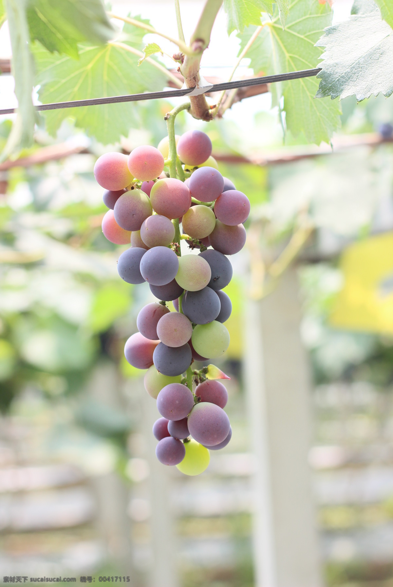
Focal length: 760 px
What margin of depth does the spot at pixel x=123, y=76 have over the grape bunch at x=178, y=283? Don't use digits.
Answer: five inches
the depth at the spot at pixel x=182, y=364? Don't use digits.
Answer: fifteen inches
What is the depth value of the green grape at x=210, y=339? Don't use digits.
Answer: fifteen inches
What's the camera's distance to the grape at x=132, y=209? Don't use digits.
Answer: fifteen inches
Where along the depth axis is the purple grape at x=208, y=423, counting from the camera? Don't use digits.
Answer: fifteen inches
